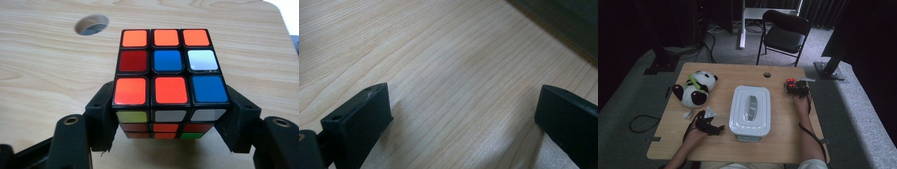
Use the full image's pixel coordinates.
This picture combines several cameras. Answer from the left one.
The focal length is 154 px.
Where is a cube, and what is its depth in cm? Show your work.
Pixel: (169, 80)
Edge pixels: (114, 84), (225, 84)
Span in the image = 225 - 114 = 111 px
Real span ~ 5.2 cm
Distance from the camera = focal length * real span / span in the image = 154 * 5.2 / 111 = 7.2 cm
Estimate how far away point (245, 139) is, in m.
0.068
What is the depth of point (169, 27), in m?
0.201
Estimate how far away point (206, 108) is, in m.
0.067
